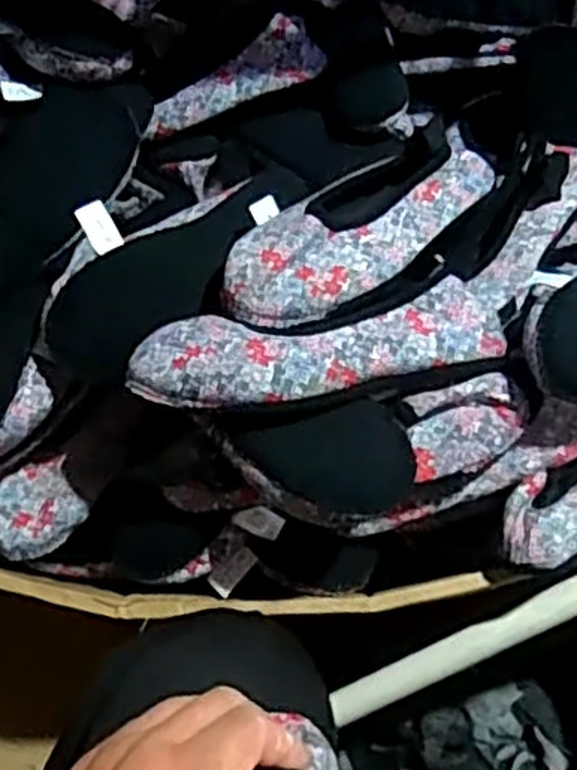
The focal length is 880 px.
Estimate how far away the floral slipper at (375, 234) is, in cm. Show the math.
Opposite edges: (226, 309), (487, 162)
Physical size across the line of sight ≈ 22.0 cm
Apparent size = √((487 − 226)² + (309 − 162)²) = 300 px
Distance from the camera = focal length × physical size ÷ apparent size = 880 × 22.0 ÷ 300 = 64.5 cm
